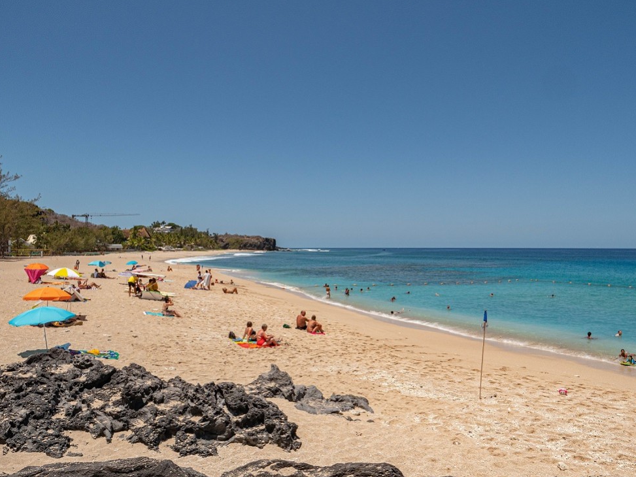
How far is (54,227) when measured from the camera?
66753 mm

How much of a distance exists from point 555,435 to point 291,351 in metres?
7.05

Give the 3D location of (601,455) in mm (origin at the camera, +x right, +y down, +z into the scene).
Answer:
(4475, 3437, 6122)

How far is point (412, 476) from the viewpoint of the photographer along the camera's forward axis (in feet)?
16.7

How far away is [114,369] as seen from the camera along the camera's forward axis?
737 centimetres

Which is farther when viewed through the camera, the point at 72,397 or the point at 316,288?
the point at 316,288

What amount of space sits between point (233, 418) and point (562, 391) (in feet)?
26.0

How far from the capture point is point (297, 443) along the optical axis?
5.70 m

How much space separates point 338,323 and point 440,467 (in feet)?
40.5

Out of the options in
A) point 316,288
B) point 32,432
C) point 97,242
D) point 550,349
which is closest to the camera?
point 32,432

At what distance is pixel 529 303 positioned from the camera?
92.1ft

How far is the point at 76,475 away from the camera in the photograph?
412 centimetres

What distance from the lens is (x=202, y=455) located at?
5.20 meters

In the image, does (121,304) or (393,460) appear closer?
(393,460)

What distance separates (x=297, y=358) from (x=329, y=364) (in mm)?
1001

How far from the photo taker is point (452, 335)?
56.1 feet

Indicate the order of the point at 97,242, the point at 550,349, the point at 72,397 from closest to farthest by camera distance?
1. the point at 72,397
2. the point at 550,349
3. the point at 97,242

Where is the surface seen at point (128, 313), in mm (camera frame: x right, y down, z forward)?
(-7402, 2941, 15036)

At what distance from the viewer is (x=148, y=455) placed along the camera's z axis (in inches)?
202

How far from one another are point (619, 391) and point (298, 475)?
9.59 m

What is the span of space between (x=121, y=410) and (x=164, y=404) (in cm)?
73

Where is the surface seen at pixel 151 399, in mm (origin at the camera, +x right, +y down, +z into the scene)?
(-2820, 2744, 6530)

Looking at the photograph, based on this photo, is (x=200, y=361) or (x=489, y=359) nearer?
(x=200, y=361)
